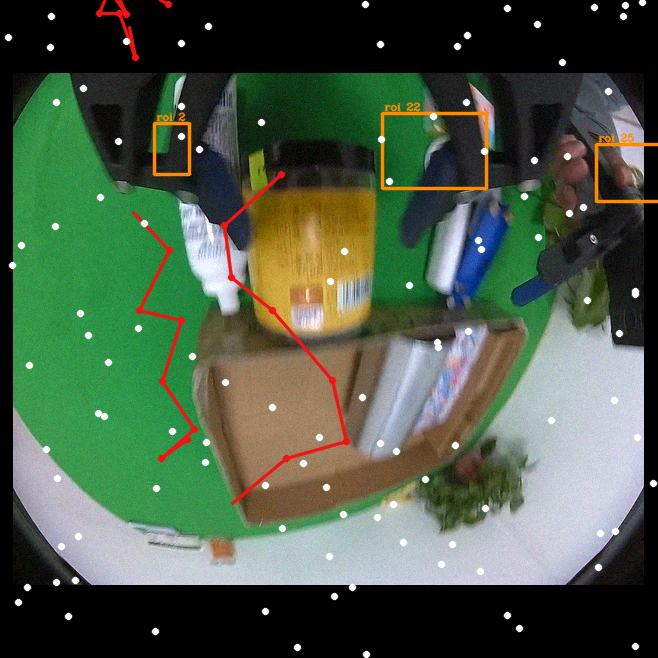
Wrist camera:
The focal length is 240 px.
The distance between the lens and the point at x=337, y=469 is 33 centimetres.
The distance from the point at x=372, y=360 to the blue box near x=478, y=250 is 17 centimetres.
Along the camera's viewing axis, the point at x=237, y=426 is 23 centimetres out.
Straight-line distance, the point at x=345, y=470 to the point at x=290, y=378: 23 centimetres.
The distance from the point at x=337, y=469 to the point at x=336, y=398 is 16 centimetres.
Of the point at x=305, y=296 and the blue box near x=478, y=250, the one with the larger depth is the blue box near x=478, y=250.
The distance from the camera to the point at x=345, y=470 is 34 centimetres.
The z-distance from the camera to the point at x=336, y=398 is 26 centimetres.
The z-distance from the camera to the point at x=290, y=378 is 23 centimetres.
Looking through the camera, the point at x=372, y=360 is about 22 centimetres away.
